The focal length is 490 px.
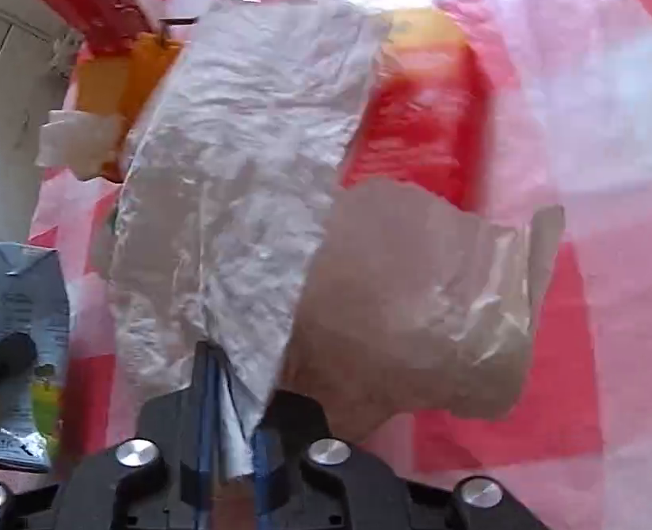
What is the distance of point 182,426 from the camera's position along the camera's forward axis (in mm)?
89

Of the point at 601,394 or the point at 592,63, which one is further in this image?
the point at 592,63

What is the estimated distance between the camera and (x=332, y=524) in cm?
7.2

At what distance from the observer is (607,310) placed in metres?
0.120

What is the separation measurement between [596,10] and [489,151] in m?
0.071

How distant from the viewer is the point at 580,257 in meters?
0.130

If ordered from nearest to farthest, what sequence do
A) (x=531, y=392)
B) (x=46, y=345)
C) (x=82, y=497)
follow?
(x=82, y=497) → (x=531, y=392) → (x=46, y=345)

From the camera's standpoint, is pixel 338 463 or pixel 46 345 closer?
pixel 338 463

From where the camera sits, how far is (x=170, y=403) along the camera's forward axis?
0.314ft

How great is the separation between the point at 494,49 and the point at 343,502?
0.163 metres

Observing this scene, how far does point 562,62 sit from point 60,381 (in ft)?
0.932

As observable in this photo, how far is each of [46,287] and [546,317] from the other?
0.256 metres

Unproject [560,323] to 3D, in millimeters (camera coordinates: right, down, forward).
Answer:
(68, 17, 128)

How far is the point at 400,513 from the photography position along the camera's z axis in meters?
0.067

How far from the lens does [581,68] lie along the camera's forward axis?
142mm

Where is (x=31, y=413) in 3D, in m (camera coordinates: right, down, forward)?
(-0.154, 0.083, 0.219)

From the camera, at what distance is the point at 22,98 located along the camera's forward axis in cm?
122.3
